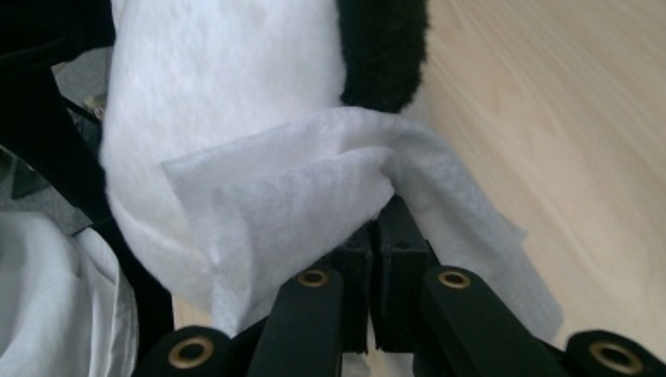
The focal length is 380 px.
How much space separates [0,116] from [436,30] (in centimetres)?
42.2

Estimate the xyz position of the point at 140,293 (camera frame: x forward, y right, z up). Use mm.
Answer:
(327, -172, -94)

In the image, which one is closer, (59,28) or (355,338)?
(355,338)

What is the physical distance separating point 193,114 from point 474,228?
0.275 ft

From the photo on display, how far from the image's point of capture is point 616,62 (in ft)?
0.838

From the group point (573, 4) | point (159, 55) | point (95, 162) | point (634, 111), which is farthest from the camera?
point (95, 162)

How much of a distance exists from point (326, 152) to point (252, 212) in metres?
0.026

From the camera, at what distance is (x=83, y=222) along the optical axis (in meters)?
1.094

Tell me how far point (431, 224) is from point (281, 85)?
0.198ft

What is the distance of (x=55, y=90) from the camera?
14.99 inches

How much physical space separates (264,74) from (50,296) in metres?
0.287

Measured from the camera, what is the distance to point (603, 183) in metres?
0.216

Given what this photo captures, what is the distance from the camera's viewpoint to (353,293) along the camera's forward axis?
8.0 centimetres

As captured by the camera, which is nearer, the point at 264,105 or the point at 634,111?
the point at 264,105

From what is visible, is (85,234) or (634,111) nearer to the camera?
(634,111)

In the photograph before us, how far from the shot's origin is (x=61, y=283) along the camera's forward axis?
0.284 metres

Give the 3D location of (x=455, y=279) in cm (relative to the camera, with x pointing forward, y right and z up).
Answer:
(7.1, 2.3, -1.7)

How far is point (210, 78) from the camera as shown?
0.313 feet

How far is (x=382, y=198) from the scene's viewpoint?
97 millimetres

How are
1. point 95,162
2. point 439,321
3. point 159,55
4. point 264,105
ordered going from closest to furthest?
point 439,321
point 264,105
point 159,55
point 95,162

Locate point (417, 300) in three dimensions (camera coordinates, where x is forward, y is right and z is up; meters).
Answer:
(0.076, 0.017, -0.023)

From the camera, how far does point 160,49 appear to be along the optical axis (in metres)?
0.120

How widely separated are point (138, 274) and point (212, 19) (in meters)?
0.290
